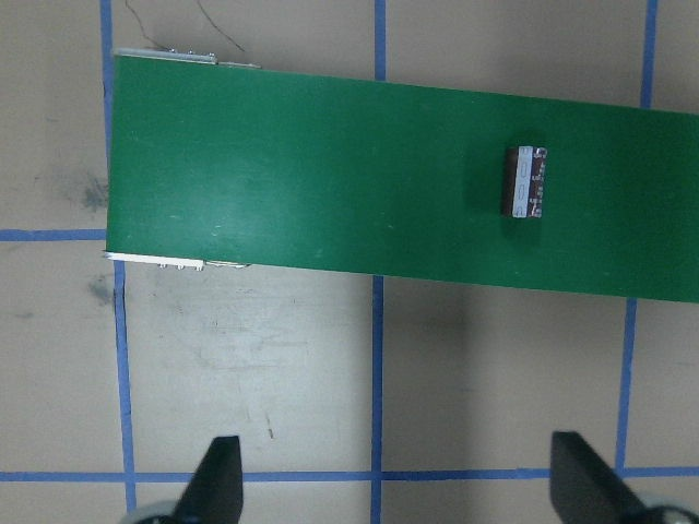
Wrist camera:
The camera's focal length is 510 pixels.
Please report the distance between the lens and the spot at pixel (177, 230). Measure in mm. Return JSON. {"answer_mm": 399}
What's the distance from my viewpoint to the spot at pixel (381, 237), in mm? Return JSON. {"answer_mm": 403}
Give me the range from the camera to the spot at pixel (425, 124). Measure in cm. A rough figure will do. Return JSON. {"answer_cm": 40}
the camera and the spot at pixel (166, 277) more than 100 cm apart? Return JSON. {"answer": false}
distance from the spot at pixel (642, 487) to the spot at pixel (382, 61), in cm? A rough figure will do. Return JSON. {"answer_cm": 49}
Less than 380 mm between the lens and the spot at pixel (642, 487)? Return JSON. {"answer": false}
